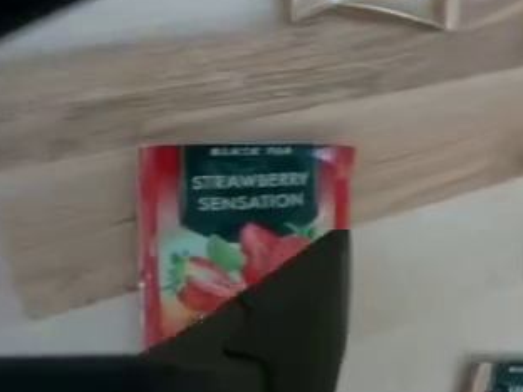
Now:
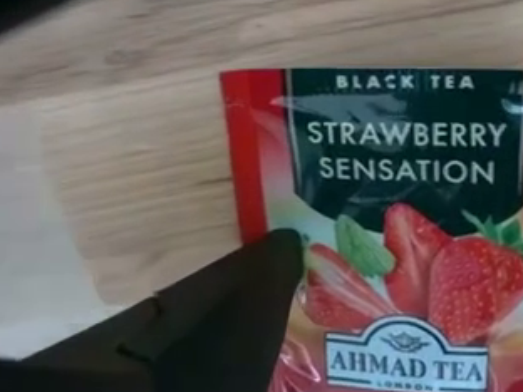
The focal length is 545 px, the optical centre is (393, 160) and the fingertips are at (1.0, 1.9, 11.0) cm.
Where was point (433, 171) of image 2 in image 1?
[270, 201]
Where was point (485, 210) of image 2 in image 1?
[298, 220]
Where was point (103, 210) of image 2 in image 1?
[35, 249]
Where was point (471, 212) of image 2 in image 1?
[291, 223]
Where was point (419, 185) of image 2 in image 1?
[261, 210]
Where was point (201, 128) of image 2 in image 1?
[112, 188]
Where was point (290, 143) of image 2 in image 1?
[180, 191]
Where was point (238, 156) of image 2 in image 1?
[144, 202]
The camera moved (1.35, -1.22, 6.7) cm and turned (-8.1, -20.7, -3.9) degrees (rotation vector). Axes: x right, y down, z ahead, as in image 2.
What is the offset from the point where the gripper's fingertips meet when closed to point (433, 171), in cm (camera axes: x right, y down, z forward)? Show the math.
In image 1: (270, 201)
Lens distortion: small
Corrected for the turn = (270, 201) rotated by (8.1, 20.7, 3.9) degrees = (470, 121)
Shift in y = 121 - 171 = -50 px
Pixels from centre = 121 - 160 = -39 px
Depth = (focal length · move down - pixels from centre · move ahead) / shift = (545 · (-1.22) - (-39) · 6.7) / (-50) = (-664.9 - (-261.3)) / (-50) = -403.6 / (-50) = 8.1 cm
Right of the camera = (x - centre x) · depth / focal length = (433 - 393) · 8.1 / 545 = 0.6 cm
Down from the camera = (y - centre y) · depth / focal length = (171 - 160) · 8.1 / 545 = 0.2 cm
Offset = (right, down, depth) - fingertips = (0.6, 0.2, 8.1) - (1.0, 1.9, 11.0) = (-0.4, -1.7, -2.9) cm
Would the fingertips close on that exact spot? no
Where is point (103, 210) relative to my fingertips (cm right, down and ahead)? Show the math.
In image 1: (35, 249)
Lens distortion: small
Corrected for the turn = (35, 249) rotated by (8.1, 20.7, 3.9) degrees = (271, 149)
Shift in x = 271 - 103 = 168 px
Pixels from centre = 271 - 393 = -122 px
Depth = (focal length · move right - pixels from centre · move ahead) / shift = (545 · 1.35 - (-122) · 6.7) / 168 = (735.75 - (-817.4)) / 168 = 1553.15 / 168 = 9.2 cm
Right of the camera = (x - centre x) · depth / focal length = (103 - 393) · 9.2 / 545 = -4.9 cm
Down from the camera = (y - centre y) · depth / focal length = (210 - 160) · 9.2 / 545 = 0.8 cm
Offset = (right, down, depth) - fingertips = (-4.9, 0.8, 9.2) - (1.0, 1.9, 11.0) = (-5.9, -1.1, -1.8) cm
Would the fingertips close on that exact spot? no
